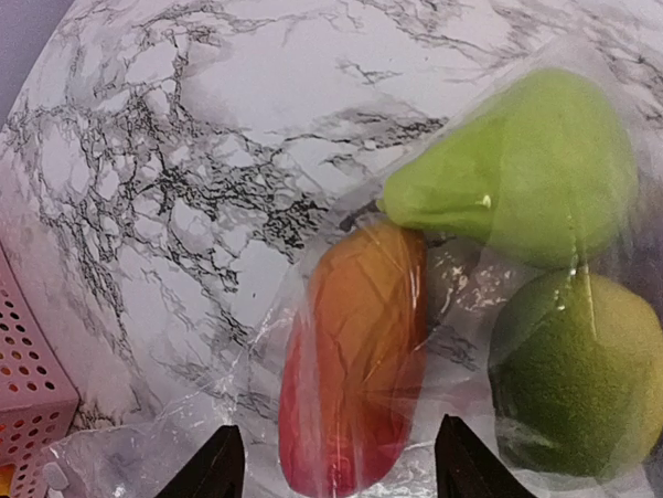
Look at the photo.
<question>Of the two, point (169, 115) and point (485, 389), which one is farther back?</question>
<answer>It would be point (169, 115).</answer>
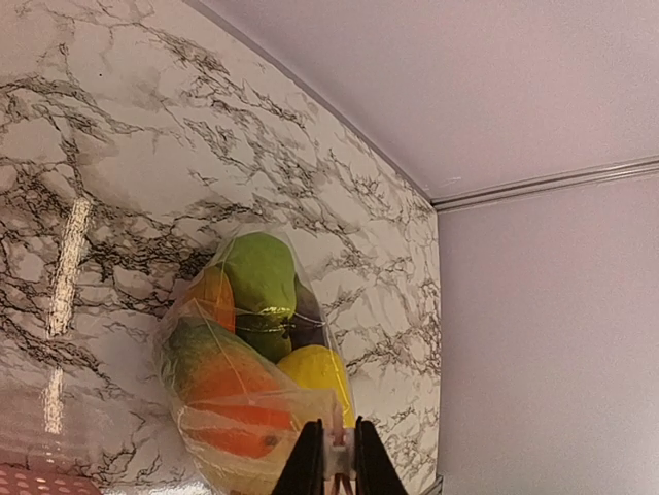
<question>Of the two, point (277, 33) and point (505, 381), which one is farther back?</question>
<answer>It would be point (505, 381).</answer>
